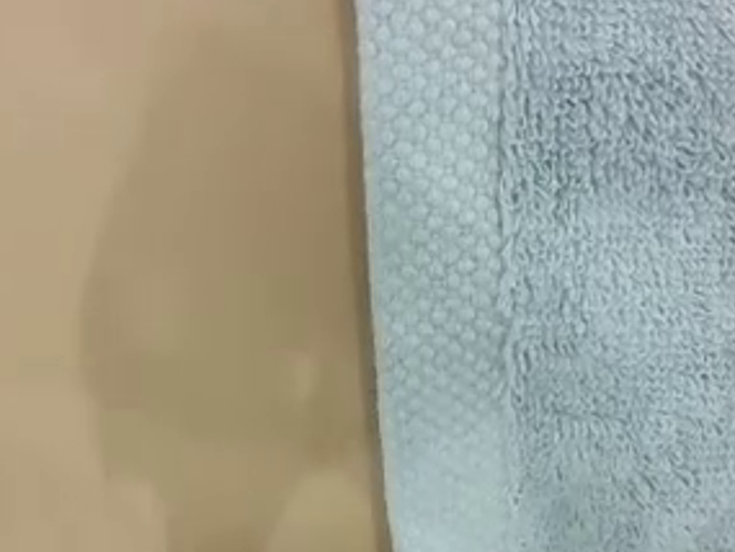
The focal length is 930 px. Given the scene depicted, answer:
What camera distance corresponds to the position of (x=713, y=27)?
11.9cm

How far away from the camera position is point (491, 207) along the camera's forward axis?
12.7cm

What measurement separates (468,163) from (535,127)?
0.01 m

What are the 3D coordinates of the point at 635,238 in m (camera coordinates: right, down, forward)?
(0.038, -0.006, 0.129)

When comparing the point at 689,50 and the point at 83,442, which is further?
the point at 83,442

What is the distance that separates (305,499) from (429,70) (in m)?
0.07

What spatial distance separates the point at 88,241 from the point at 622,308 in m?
0.08

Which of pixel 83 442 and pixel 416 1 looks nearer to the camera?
pixel 416 1

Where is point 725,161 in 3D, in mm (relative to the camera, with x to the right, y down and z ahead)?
(50, -17, 124)

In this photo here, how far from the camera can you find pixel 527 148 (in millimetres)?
125

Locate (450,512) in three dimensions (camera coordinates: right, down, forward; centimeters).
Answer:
(1.3, 3.6, 14.1)

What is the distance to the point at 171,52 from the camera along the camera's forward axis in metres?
0.12

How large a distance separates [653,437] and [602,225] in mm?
34

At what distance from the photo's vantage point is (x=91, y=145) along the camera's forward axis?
0.13 metres

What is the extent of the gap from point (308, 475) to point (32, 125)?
0.07 m

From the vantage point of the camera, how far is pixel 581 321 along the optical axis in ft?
0.43

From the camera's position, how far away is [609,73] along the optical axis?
0.399ft

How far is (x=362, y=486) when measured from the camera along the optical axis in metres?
0.14

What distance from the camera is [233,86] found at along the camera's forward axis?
0.12 m

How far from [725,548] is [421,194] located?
0.255 ft

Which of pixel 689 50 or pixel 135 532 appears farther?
pixel 135 532
